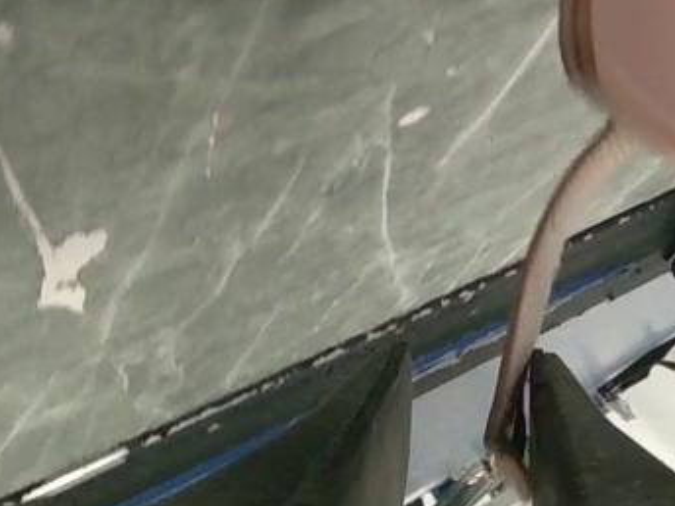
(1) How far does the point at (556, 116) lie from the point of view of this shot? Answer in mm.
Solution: 241 mm
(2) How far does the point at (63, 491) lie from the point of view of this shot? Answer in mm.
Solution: 313 mm
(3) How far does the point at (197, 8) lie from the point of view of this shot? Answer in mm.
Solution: 144 mm
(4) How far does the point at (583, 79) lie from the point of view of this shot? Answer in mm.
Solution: 81 mm
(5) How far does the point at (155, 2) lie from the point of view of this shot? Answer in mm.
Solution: 139 mm
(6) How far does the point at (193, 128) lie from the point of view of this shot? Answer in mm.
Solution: 171 mm
